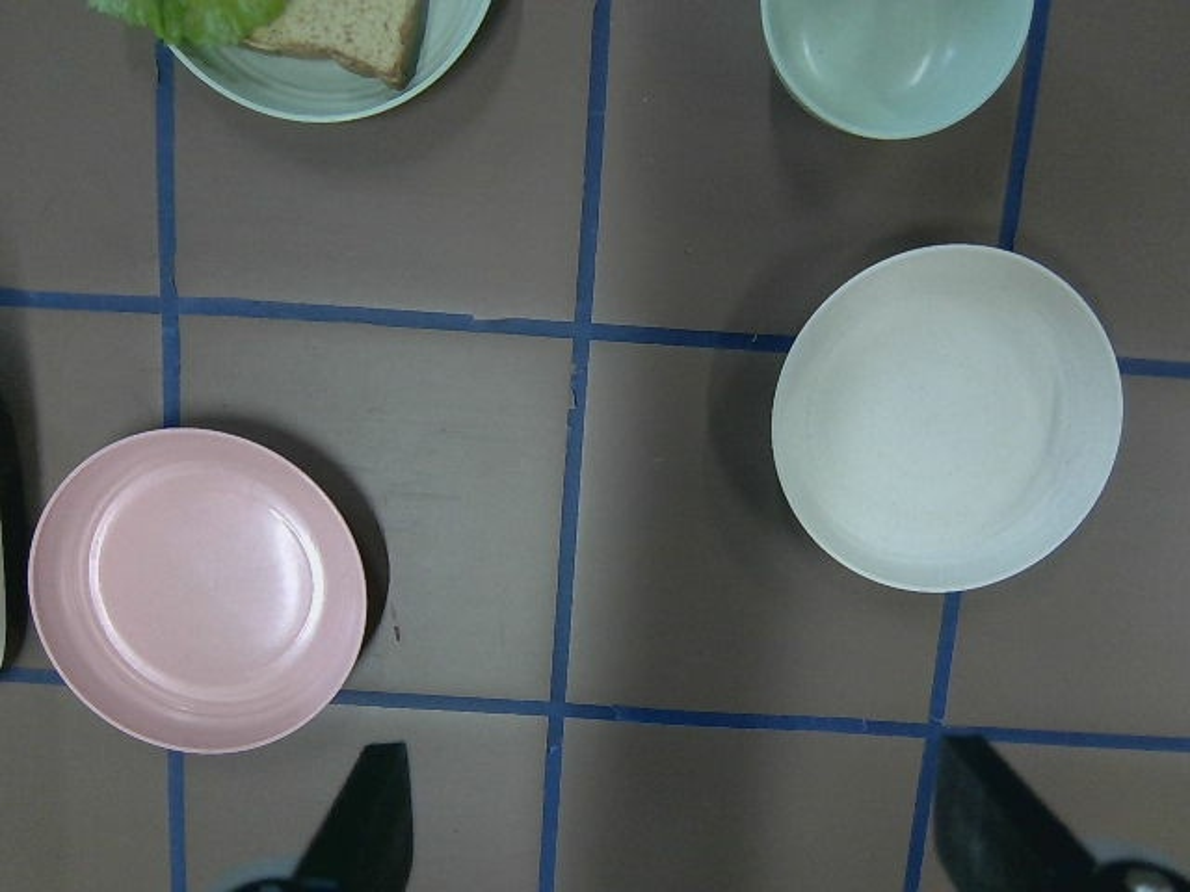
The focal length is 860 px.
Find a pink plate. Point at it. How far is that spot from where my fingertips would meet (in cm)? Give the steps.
Where the fingertips would meet: at (666, 757), depth ≈ 16.0 cm
Pink plate: at (199, 599), depth ≈ 53.6 cm
Forward = object depth - fingertip depth = 53.6 - 16.0 = 37.6 cm
Right of the fingertips ≈ -26.3 cm
Down from the fingertips ≈ 3.8 cm
Straight-line distance = sqrt(forward^2 + right^2 + down^2) = sqrt(37.6^2 + (-26.3)^2 + 3.8^2) = 46.0 cm
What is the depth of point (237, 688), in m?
0.545
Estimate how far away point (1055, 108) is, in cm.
48.8
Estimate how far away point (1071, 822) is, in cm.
56.4
